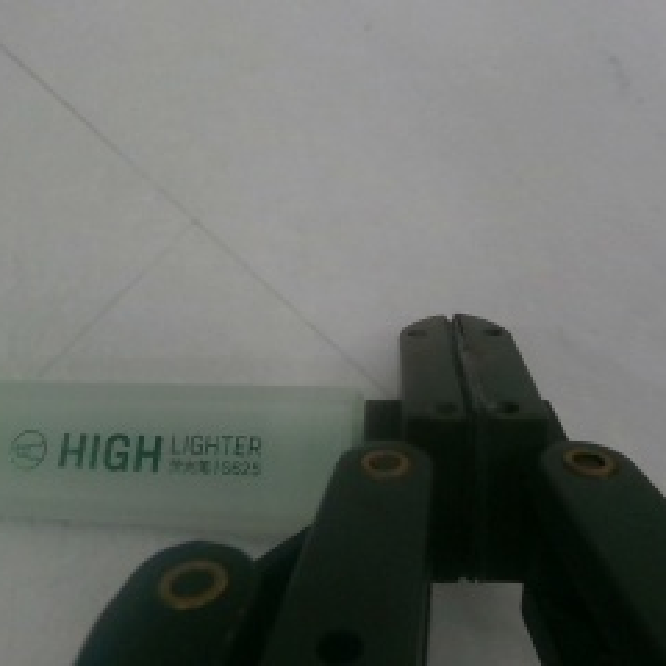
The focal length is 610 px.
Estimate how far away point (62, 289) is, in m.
0.130
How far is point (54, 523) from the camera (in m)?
0.117
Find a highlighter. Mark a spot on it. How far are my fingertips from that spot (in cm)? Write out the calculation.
Where the fingertips would meet: at (443, 367), depth ≈ 11.2 cm
Highlighter: at (134, 453), depth ≈ 11.0 cm
Ahead = object depth - fingertip depth = 11.0 - 11.2 = -0.2 cm
Right of the fingertips ≈ -5.6 cm
Down from the fingertips ≈ 1.6 cm
Total distance = √(ahead² + right² + down²) = √((-0.2)² + (-5.6)² + 1.6²) = 5.8 cm
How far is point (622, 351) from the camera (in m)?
0.118
